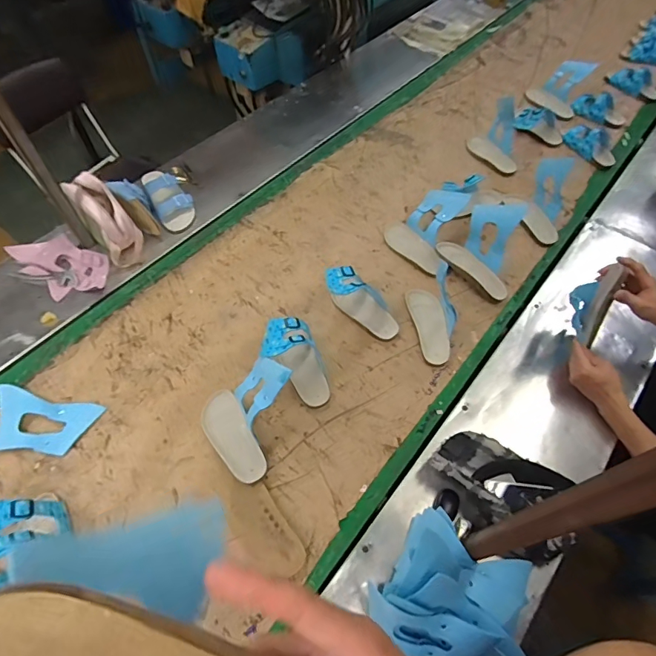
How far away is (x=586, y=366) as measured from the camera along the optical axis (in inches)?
34.41

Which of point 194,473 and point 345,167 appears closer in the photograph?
point 194,473

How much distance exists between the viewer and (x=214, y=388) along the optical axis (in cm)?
92.7

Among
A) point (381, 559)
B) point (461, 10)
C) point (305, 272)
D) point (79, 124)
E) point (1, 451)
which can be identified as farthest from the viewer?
point (79, 124)

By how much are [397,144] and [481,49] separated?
83.9 cm

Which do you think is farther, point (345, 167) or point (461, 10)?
point (461, 10)

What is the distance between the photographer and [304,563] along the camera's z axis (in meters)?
0.743

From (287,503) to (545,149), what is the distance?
4.376 feet

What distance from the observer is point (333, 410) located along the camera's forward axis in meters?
0.907

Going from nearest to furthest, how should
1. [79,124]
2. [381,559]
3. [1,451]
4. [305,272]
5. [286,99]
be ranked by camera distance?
[381,559] → [1,451] → [305,272] → [286,99] → [79,124]

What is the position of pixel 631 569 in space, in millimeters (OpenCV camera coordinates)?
(1000, 795, 1370)

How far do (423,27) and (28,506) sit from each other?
2.237 m

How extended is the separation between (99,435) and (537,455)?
874 mm

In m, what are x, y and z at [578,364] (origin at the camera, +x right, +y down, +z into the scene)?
(0.525, 0.078, 0.885)

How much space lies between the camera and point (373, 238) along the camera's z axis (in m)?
1.168

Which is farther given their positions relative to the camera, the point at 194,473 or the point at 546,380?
the point at 546,380

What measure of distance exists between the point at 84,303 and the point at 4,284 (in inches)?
8.35

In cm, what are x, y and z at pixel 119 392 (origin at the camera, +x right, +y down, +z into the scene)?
(-44.2, 13.8, 92.9)

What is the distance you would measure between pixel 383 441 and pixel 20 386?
2.437 feet

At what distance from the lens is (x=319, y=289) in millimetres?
1069

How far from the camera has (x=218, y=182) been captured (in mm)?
1317

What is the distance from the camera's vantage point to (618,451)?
0.861 meters

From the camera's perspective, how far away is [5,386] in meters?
0.883
